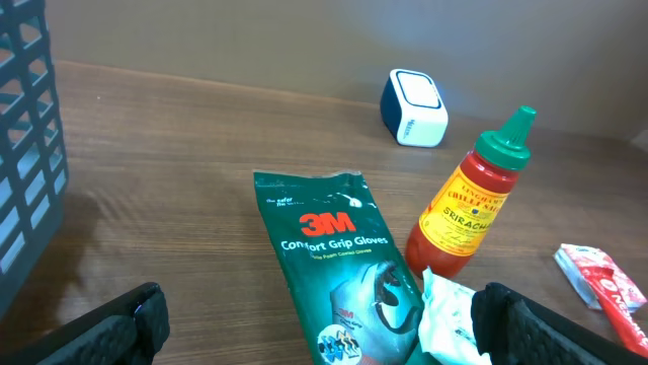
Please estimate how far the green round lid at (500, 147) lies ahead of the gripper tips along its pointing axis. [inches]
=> About 6.7 inches.
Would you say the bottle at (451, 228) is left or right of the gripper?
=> Right.
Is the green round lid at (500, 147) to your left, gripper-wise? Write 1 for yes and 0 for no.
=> 0
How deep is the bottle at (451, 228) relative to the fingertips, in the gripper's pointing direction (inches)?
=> About 7.0 inches.
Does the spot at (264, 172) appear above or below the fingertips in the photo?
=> Above.
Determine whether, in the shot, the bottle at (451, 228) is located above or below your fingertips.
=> Above.
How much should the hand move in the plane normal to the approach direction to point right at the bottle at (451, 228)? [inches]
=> Right by 4.5 inches, down by 3.7 inches.
